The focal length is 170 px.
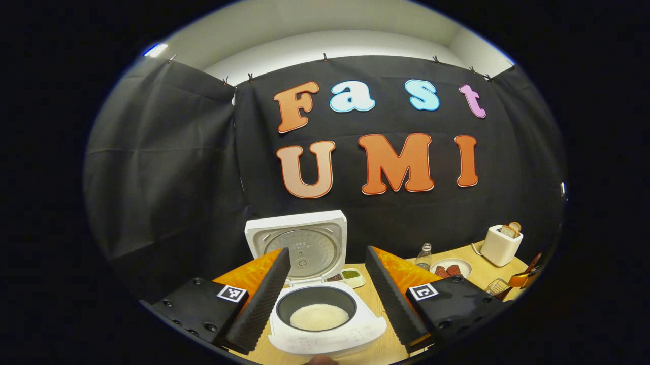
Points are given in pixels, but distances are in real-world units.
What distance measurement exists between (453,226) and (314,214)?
0.715 m

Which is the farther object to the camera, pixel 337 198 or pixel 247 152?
pixel 247 152

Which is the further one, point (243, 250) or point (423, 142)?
point (243, 250)

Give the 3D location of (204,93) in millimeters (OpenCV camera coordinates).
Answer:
(-722, -626, 608)

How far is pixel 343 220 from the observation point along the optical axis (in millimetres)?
350

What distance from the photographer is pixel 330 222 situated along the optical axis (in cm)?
35.0

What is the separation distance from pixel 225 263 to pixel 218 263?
0.052m

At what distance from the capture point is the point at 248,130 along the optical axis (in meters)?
0.908

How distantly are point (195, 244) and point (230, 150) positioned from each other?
661 mm

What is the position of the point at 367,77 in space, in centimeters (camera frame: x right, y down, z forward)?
(22.1, -64.1, 64.6)

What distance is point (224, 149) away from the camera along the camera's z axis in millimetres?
822

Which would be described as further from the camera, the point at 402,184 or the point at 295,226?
the point at 402,184

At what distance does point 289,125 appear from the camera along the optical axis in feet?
2.691

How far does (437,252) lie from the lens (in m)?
0.621

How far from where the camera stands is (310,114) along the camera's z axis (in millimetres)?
769

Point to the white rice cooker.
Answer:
(325,329)

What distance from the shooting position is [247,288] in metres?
0.072

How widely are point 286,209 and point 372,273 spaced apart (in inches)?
33.45
